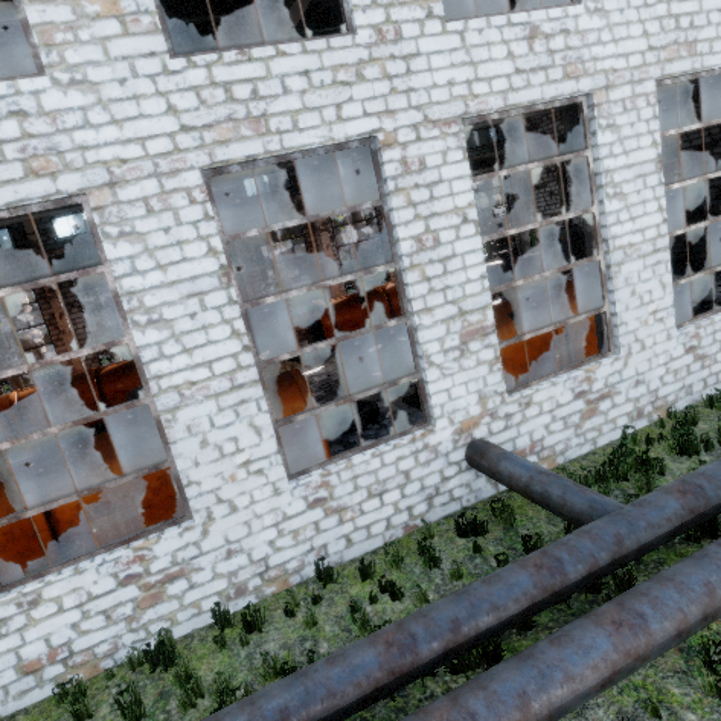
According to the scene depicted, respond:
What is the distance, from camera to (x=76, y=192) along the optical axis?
617cm

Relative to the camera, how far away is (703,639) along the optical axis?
248 inches

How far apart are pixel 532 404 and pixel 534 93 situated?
570cm

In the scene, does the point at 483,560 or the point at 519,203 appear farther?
the point at 519,203

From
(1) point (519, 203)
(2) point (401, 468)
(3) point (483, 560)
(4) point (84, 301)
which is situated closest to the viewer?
(3) point (483, 560)

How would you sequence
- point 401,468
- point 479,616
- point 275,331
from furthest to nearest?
point 275,331
point 401,468
point 479,616

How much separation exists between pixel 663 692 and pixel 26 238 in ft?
83.8

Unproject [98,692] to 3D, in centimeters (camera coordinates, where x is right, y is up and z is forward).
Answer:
(-390, -490, 694)

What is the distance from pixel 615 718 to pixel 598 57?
33.6 feet

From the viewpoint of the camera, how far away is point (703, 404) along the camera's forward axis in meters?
11.8

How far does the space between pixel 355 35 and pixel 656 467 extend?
356 inches

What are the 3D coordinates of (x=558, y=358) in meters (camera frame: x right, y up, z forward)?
(5.31, 0.07, 13.95)

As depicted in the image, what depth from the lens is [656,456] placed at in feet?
33.4

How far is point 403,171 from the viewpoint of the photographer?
8.10 meters

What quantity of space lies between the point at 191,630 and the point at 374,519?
354cm

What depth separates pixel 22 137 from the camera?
5815mm

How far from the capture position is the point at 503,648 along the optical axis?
21.7ft

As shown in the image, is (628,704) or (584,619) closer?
(584,619)

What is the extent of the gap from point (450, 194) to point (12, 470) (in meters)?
10.1

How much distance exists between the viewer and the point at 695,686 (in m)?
5.78

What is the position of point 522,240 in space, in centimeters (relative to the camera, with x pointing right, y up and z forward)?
(999, 766, 3188)

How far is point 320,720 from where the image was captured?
492 centimetres

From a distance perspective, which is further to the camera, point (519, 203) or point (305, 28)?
point (519, 203)
